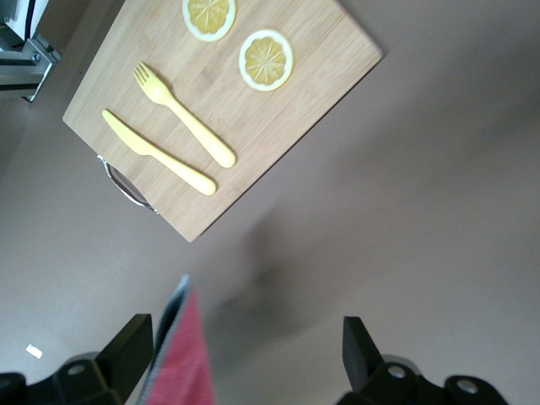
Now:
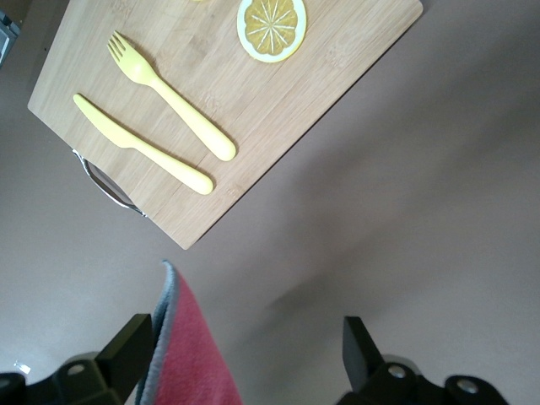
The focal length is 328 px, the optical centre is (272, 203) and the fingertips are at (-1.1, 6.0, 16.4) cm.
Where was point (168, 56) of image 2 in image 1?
[183, 82]
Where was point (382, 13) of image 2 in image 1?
[351, 57]
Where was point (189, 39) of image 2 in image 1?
[200, 70]
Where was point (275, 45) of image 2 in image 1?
[268, 78]
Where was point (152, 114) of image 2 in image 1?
[167, 128]
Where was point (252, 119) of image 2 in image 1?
[249, 134]
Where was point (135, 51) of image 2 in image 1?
[156, 78]
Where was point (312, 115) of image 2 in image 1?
[297, 132]
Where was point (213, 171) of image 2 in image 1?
[216, 176]
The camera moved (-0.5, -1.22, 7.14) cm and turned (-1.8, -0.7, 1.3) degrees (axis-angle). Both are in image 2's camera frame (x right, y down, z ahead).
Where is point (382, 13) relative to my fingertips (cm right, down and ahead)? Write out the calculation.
Match in image 1: (351, 57)
Lens distortion: small
With the camera's turn undone = (351, 57) rotated by (1.8, 0.7, -1.3) degrees = (353, 42)
Parallax in x = 353 − 382 = -29 px
Pixels from centre = 353 − 272 = 81 px
Depth = (focal length × move right − pixels from centre × move ahead) / parallax = (328 × (-0.5) − 81 × 7.14) / (-29) = (-164 − 578.34) / (-29) = -742.34 / (-29) = 25.6 cm
Right of the camera ≈ 8.7 cm
Down from the camera ≈ -15.0 cm
Offset = (right, down, depth) − fingertips = (8.7, -15.0, 25.6) − (-1.1, 6.0, 16.4) = (9.8, -21.0, 9.2) cm
Is that point where the fingertips would close? no
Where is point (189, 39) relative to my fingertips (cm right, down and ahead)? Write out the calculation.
Match in image 1: (200, 70)
Lens distortion: small
With the camera's turn undone = (200, 70) rotated by (1.8, 0.7, -1.3) degrees = (200, 60)
Parallax in y = 60 − 39 = 21 px
Pixels from centre = 60 − 203 = -143 px
Depth = (focal length × move down − pixels from centre × move ahead) / parallax = (328 × (-1.22) − (-143) × 7.14) / 21 = (-400.16 − (-1021.02)) / 21 = 620.86 / 21 = 29.6 cm
Right of the camera ≈ -7.5 cm
Down from the camera ≈ -15.1 cm
Offset = (right, down, depth) − fingertips = (-7.5, -15.1, 29.6) − (-1.1, 6.0, 16.4) = (-6.4, -21.1, 13.2) cm
Is that point where the fingertips would close? no
